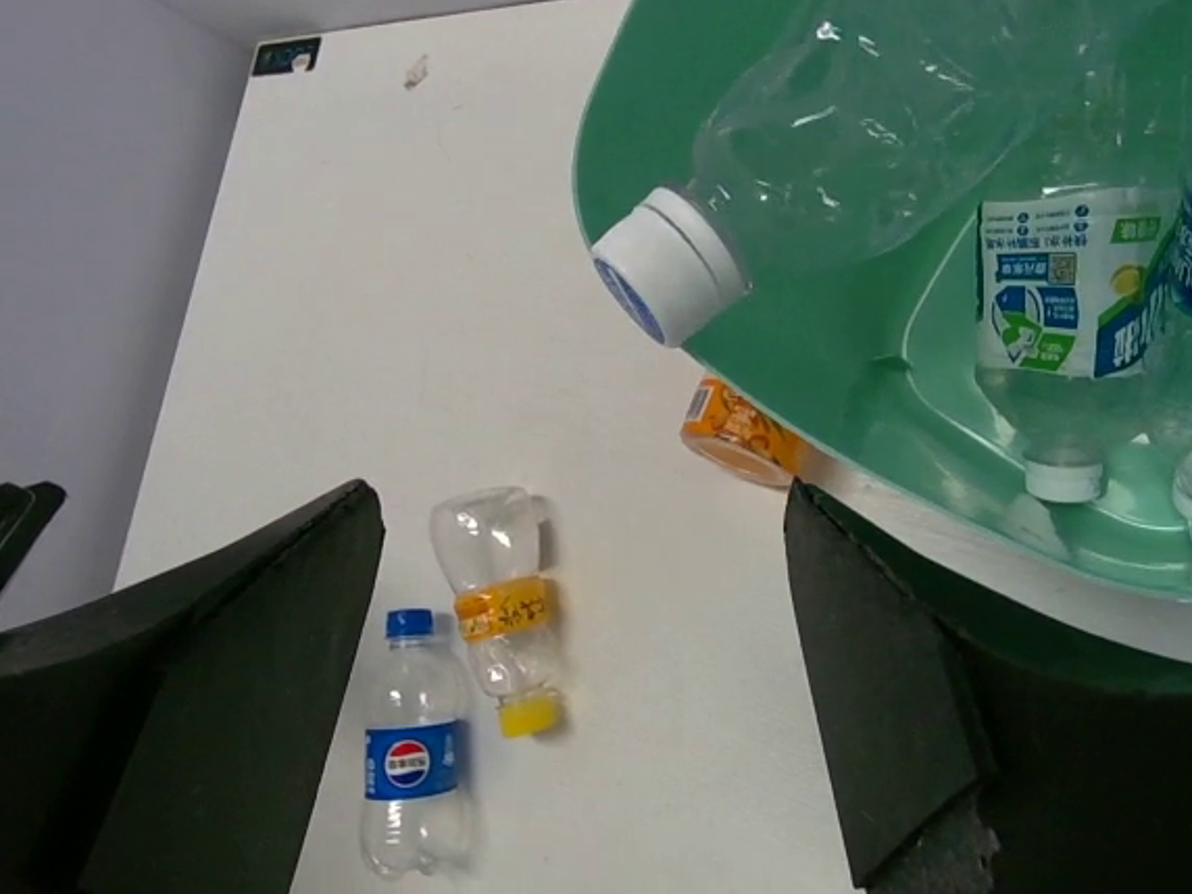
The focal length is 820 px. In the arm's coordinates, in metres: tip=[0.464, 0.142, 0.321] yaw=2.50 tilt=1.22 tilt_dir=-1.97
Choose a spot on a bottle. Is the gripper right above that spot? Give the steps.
Bottle: at (484, 530)
Going straight down, the gripper lands at: (947, 576)
Gap right in the picture: about -0.263 m
Gap up in the picture: about 0.032 m
Picture right, in the arm's axes = (cos(yaw), sin(yaw)) = (cos(2.50), sin(2.50)) = (-0.801, 0.598)
Picture up, in the arm's axes = (-sin(yaw), cos(yaw)) = (-0.598, -0.801)
Move = gap right * picture right + gap up * picture up = -0.263 * (-0.801, 0.598) + 0.032 * (-0.598, -0.801) = (0.192, -0.183) m
Goal = tip + move = (0.464, 0.142) + (0.192, -0.183) = (0.656, -0.041) m
Length of the move = sqrt(0.192^2 + (-0.183)^2) = 0.265 m
Lined up (within 0.02 m)? 0.265 >= 0.02, so no
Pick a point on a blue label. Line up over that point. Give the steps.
Blue label: at (411, 759)
Going straight down, the gripper lands at: (947, 576)
Gap right in the picture: about -0.310 m
Gap up in the picture: about -0.105 m
Picture right, in the arm's axes = (cos(yaw), sin(yaw)) = (cos(2.50), sin(2.50)) = (-0.801, 0.598)
Picture up, in the arm's axes = (-sin(yaw), cos(yaw)) = (-0.598, -0.801)
Move = gap right * picture right + gap up * picture up = -0.310 * (-0.801, 0.598) + (-0.105) * (-0.598, -0.801) = (0.311, -0.101) m
Goal = tip + move = (0.464, 0.142) + (0.311, -0.101) = (0.775, 0.041) m
Length of the move = sqrt(0.311^2 + (-0.101)^2) = 0.327 m
Already lined up (within 0.02 m)? 0.327 >= 0.02, so no
